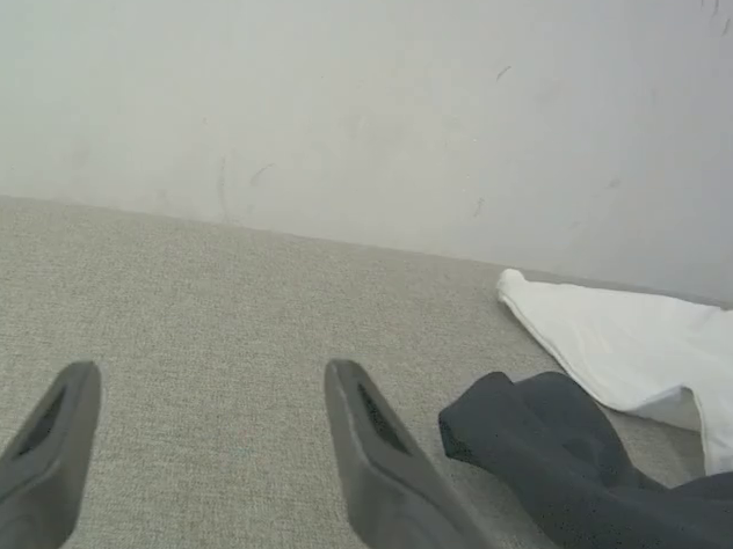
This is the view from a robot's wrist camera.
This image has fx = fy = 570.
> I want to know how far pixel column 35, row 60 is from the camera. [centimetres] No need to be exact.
47cm.
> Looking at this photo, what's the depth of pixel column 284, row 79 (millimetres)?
518mm.
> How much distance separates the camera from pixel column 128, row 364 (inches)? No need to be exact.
10in.
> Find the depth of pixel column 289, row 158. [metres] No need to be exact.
0.56m.
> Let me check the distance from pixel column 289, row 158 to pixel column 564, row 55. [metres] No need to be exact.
0.26m.
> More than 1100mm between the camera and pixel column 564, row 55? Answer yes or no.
No.
